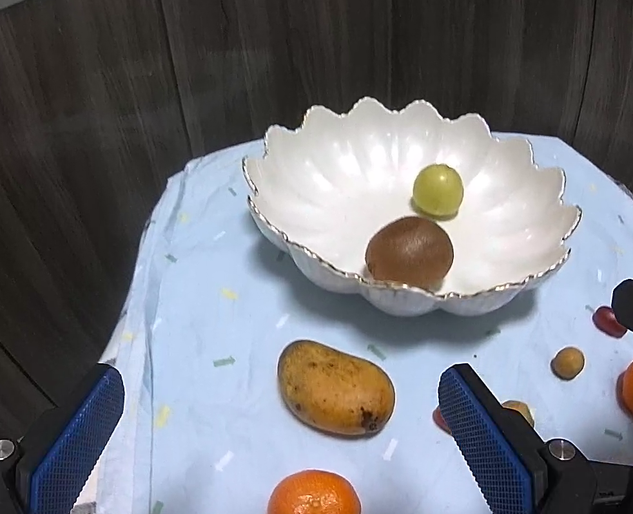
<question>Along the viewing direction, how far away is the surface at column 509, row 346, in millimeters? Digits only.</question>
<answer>256</answer>
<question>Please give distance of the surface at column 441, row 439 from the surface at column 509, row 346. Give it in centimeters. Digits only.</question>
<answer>9.0</answer>
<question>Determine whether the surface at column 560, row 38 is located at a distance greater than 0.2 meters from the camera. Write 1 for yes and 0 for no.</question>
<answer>1</answer>
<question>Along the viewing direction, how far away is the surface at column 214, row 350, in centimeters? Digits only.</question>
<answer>26.0</answer>
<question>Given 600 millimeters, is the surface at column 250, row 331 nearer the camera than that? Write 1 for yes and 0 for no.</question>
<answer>1</answer>
